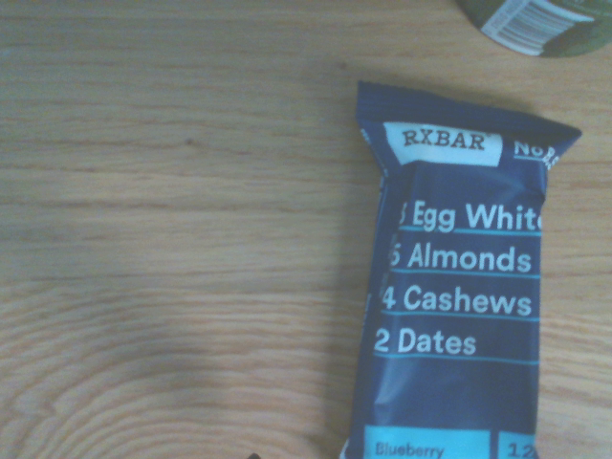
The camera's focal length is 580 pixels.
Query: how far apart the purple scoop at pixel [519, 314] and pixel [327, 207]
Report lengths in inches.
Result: not in frame
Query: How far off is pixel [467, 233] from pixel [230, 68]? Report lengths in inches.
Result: roughly 3.3 inches
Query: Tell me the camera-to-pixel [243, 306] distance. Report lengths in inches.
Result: roughly 6.6 inches
